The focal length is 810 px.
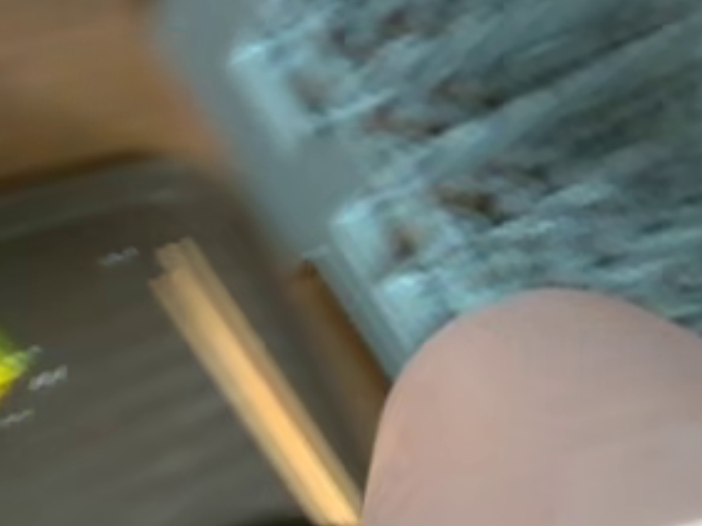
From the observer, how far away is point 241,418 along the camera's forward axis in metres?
0.391

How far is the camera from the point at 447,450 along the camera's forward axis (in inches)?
3.36

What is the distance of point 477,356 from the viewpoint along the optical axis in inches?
4.18

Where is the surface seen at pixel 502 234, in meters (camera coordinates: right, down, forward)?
(0.093, -0.017, 0.496)

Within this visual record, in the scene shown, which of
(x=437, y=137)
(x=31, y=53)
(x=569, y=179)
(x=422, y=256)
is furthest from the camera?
(x=569, y=179)

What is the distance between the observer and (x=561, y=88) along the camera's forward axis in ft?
1.860

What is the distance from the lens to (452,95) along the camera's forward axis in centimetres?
52.0

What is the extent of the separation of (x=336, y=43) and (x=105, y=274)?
0.201 meters

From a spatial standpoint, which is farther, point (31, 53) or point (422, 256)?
point (31, 53)

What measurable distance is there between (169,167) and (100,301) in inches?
3.40

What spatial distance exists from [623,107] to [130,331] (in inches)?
15.55

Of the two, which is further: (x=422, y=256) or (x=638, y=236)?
(x=638, y=236)

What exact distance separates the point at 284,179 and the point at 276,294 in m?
0.060

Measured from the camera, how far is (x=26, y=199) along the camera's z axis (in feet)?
1.271

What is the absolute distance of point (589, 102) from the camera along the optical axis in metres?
0.574

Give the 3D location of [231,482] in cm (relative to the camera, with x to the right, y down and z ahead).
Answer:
(-5.6, 10.4, 37.7)

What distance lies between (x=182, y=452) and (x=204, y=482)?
1.7 cm

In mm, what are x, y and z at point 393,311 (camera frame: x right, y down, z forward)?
(20, 24, 390)

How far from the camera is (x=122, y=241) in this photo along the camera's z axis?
0.399 m

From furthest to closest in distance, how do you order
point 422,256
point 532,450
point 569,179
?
1. point 569,179
2. point 422,256
3. point 532,450

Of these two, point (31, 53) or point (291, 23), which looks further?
point (31, 53)

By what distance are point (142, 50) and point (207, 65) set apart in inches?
1.99

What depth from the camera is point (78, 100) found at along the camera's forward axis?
421mm
